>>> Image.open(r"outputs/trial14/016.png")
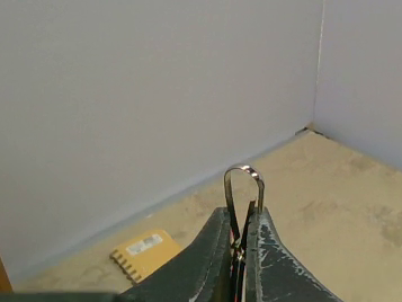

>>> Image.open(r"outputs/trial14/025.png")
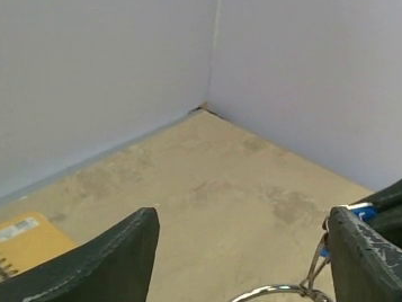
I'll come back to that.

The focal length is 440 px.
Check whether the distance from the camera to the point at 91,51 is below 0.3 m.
No
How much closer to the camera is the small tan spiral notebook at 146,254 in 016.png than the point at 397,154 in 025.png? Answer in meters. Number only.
0.104
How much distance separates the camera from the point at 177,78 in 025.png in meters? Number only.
0.877
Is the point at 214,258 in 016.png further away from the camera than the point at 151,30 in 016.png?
No
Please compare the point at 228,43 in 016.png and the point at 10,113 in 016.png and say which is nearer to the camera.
point at 10,113 in 016.png
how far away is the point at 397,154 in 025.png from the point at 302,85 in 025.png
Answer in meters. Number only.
0.217
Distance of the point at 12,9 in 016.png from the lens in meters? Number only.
0.526
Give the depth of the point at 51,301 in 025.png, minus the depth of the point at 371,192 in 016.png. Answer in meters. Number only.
-0.652
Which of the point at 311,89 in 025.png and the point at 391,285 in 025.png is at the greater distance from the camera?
point at 311,89 in 025.png
